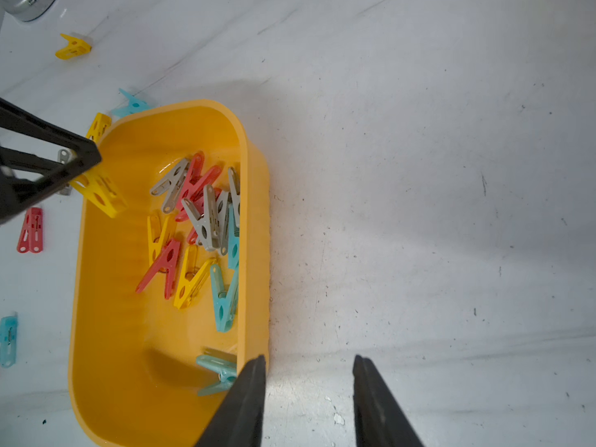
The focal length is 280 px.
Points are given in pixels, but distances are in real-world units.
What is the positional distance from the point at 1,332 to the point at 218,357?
0.318 m

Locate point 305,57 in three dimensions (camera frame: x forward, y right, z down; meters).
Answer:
(0.262, 0.008, -0.150)

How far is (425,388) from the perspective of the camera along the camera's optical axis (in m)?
0.198

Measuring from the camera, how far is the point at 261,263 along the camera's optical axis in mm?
216

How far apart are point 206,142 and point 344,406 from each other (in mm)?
249

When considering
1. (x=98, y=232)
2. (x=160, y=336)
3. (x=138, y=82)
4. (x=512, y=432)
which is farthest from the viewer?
(x=138, y=82)

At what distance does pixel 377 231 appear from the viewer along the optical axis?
221 mm

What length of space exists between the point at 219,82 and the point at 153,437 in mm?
303

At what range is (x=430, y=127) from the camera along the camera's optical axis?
21.5 centimetres

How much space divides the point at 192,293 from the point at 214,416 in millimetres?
211

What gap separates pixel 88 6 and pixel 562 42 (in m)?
0.553

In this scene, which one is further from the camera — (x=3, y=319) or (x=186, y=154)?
(x=3, y=319)

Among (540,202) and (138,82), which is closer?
(540,202)

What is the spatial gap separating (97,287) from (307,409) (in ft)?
0.682

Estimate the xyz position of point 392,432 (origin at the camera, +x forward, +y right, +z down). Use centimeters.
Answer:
(6.3, 2.2, 4.4)

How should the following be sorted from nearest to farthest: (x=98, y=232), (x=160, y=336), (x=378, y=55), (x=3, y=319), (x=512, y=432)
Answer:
(x=512, y=432), (x=378, y=55), (x=98, y=232), (x=160, y=336), (x=3, y=319)

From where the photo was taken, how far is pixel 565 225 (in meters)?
0.177

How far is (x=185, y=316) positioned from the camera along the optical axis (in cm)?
27.6

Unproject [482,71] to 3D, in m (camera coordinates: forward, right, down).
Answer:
(0.205, 0.144, -0.111)

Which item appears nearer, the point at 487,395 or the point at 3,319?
the point at 487,395

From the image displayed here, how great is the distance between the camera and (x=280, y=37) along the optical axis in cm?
27.5

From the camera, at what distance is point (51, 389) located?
33.5 cm

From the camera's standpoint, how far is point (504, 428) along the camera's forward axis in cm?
17.9
